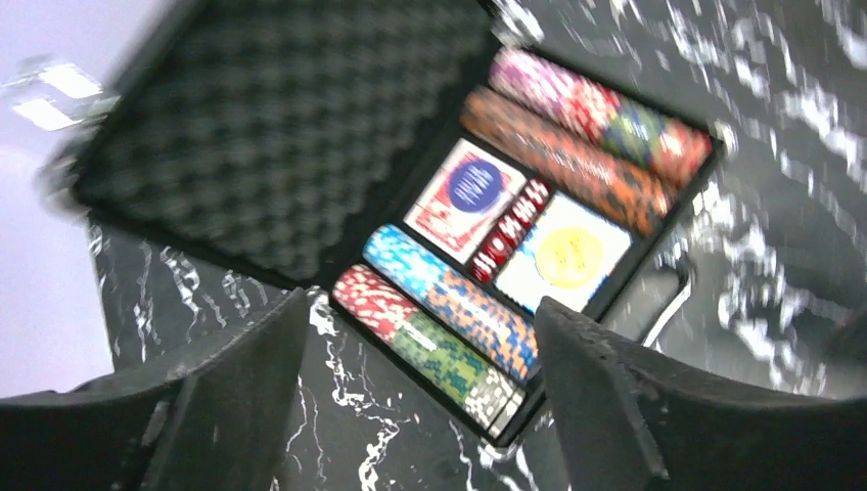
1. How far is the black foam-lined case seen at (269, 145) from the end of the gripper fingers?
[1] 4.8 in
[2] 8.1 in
[2]
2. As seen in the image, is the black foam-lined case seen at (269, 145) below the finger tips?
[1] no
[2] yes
[1]
